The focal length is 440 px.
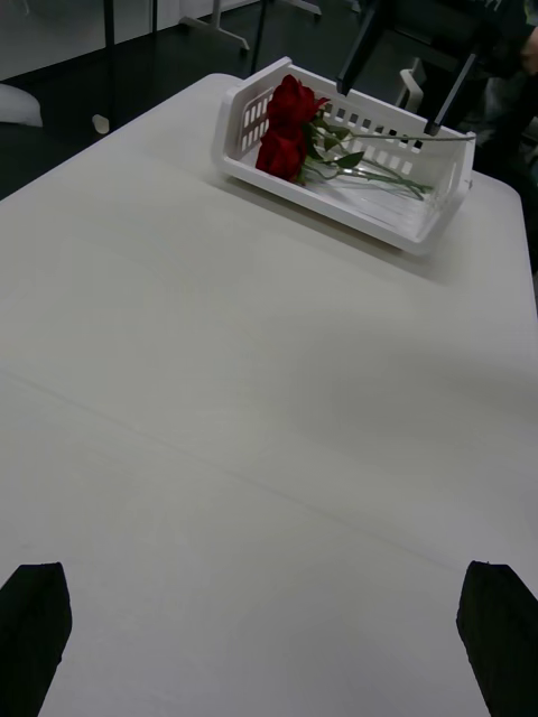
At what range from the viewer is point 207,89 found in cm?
91.2

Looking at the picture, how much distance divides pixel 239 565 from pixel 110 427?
0.162 meters

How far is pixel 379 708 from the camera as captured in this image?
0.303 meters

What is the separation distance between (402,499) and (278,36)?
4.312m

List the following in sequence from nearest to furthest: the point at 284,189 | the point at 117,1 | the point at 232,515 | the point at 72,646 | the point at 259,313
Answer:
1. the point at 72,646
2. the point at 232,515
3. the point at 259,313
4. the point at 284,189
5. the point at 117,1

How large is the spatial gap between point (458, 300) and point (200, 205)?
15.69 inches

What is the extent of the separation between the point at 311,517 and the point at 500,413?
0.277 metres

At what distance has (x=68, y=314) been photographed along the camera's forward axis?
1.504 ft

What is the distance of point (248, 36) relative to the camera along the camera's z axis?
3402 millimetres

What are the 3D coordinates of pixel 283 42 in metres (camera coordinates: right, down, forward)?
(0.135, -2.620, 3.589)

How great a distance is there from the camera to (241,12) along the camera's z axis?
375.8cm

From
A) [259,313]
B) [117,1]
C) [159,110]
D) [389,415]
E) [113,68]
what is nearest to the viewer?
[389,415]

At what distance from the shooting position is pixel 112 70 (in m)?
1.724

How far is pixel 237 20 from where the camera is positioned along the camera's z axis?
141.98 inches

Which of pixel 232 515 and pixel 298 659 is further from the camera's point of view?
pixel 232 515

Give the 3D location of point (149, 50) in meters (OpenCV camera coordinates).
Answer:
(-0.769, -2.030, 2.860)

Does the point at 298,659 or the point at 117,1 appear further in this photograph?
the point at 117,1

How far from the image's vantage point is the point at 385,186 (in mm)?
784

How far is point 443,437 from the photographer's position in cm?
46.7

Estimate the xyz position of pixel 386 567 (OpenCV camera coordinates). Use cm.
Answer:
(10.0, 17.5, 36.6)

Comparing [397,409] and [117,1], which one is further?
[117,1]

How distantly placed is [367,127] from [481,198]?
277mm

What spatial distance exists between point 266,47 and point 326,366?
3815 mm
